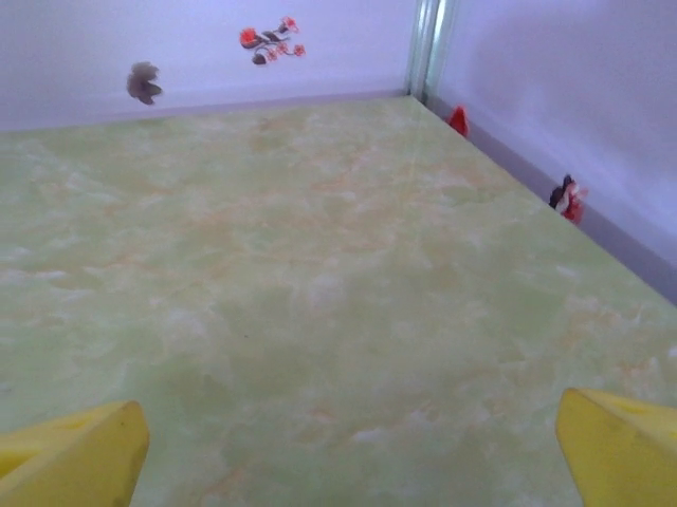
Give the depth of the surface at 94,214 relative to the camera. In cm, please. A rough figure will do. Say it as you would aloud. twenty-eight centimetres
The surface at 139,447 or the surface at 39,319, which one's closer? the surface at 139,447
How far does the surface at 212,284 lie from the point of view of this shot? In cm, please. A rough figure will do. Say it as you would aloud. twenty-four centimetres
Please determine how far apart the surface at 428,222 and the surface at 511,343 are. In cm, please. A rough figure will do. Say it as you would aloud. eleven centimetres
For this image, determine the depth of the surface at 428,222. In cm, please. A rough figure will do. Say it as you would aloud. thirty centimetres
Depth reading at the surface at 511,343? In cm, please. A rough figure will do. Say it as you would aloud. twenty-two centimetres
